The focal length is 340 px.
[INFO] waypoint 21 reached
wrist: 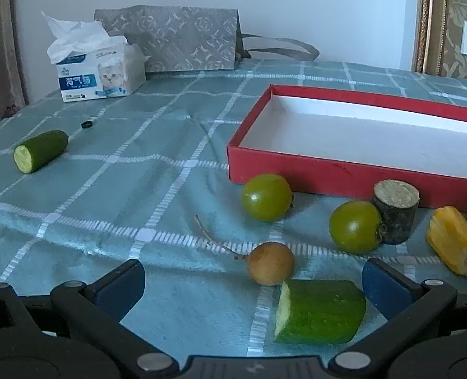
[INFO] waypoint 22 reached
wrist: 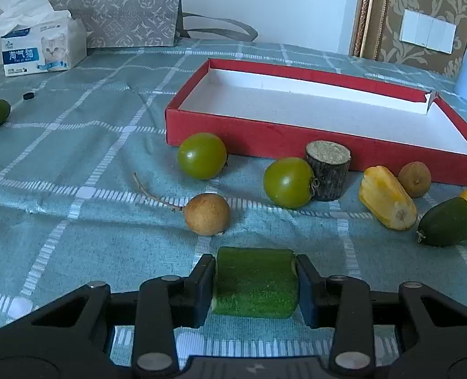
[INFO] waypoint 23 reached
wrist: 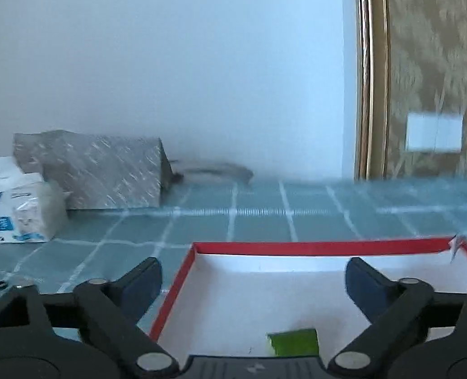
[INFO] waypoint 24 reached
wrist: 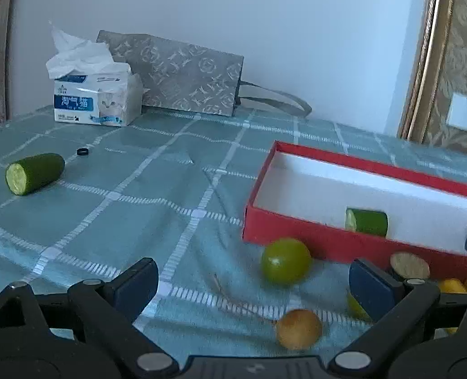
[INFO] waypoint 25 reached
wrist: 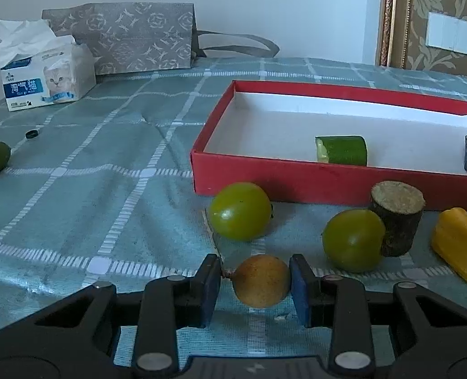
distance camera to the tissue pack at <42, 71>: 41.1 centimetres
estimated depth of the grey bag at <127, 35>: 52.1 centimetres
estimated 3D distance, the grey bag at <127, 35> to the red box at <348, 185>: 48.0 centimetres
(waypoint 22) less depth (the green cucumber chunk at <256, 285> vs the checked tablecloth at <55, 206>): The green cucumber chunk
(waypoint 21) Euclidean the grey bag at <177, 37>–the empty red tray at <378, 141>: 42.2 centimetres
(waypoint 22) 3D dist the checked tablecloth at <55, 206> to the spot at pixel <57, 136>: 11.7 centimetres
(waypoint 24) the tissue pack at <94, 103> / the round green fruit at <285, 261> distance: 40.5 centimetres
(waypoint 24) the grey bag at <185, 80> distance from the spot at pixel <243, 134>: 15.9 centimetres
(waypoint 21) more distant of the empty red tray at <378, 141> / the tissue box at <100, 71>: The tissue box
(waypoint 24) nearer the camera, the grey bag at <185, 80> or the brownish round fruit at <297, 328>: The brownish round fruit
